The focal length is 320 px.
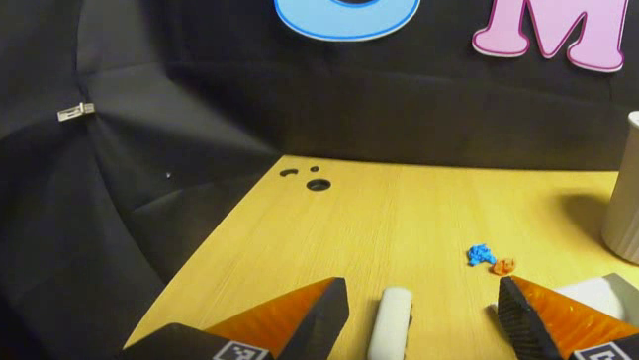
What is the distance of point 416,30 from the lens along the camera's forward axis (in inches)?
18.61

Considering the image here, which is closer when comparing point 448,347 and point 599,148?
point 448,347

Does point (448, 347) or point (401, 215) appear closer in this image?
point (448, 347)

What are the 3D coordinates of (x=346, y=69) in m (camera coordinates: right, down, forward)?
(0.043, -0.233, 0.561)

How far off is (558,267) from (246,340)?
46.0 cm

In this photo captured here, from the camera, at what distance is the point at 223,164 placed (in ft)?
2.52

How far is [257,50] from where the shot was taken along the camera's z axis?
1.884ft

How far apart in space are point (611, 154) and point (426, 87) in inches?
18.69

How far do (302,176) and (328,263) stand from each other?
0.28 metres

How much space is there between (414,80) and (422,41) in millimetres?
88

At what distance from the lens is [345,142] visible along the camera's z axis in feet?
2.19

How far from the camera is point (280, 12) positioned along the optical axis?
502 mm

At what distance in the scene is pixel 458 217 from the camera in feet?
1.68

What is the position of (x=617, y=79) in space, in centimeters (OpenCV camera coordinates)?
(55.9, -21.0, 37.3)

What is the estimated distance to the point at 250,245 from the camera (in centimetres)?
50.0

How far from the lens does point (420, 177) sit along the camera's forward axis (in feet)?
2.11

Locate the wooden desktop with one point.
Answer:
(401, 212)

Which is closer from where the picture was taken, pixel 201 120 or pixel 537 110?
pixel 537 110
